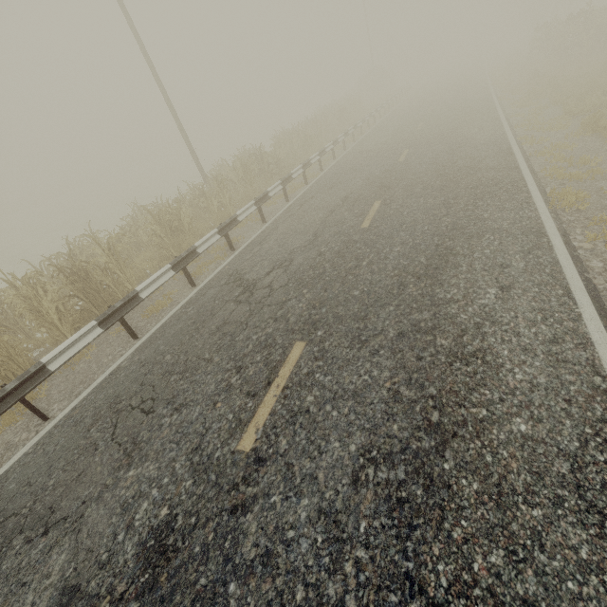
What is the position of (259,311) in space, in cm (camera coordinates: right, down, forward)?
(-83, 15, 573)

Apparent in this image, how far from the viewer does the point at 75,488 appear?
3.67 metres

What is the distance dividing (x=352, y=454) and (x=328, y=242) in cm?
527

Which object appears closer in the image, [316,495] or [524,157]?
[316,495]

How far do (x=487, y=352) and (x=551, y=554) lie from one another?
200 cm

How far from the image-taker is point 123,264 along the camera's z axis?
815cm

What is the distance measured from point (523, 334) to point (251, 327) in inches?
157

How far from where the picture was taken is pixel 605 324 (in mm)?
3705

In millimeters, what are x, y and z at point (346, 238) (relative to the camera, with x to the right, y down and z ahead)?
(1037, -1561, 7293)

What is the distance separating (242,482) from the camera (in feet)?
10.3

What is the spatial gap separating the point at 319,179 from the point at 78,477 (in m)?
12.5

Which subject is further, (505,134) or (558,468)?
(505,134)

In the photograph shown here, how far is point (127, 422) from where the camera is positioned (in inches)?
171

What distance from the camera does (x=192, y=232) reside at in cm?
1030

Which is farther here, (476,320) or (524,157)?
(524,157)

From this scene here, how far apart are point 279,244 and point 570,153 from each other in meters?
8.70

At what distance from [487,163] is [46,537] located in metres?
12.2

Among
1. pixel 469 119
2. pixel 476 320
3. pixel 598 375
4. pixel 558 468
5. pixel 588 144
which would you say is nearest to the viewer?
pixel 558 468

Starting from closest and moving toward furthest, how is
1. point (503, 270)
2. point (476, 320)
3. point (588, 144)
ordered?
point (476, 320)
point (503, 270)
point (588, 144)

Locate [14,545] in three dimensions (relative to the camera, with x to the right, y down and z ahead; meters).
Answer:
(-3.14, 2.63, 3.30)

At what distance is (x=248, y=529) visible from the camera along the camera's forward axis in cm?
279

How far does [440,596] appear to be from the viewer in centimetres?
216

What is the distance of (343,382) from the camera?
12.6ft
